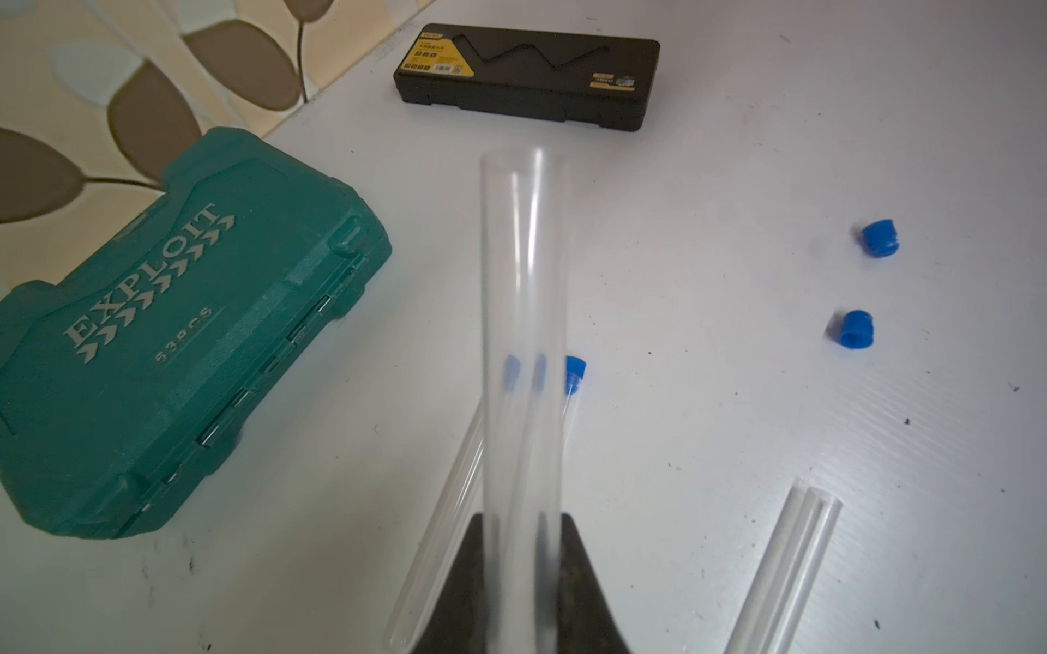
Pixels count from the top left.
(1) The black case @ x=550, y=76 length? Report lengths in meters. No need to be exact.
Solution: It measures roughly 0.24 meters.
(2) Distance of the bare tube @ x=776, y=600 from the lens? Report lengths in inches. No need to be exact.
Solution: Close to 7 inches.
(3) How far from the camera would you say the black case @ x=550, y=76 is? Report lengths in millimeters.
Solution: Close to 328 millimeters.
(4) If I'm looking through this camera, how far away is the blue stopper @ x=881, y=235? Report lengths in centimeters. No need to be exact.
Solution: The camera is 25 centimeters from the blue stopper @ x=881, y=235.
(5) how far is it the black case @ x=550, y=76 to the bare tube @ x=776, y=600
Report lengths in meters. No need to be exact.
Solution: ~0.38 meters
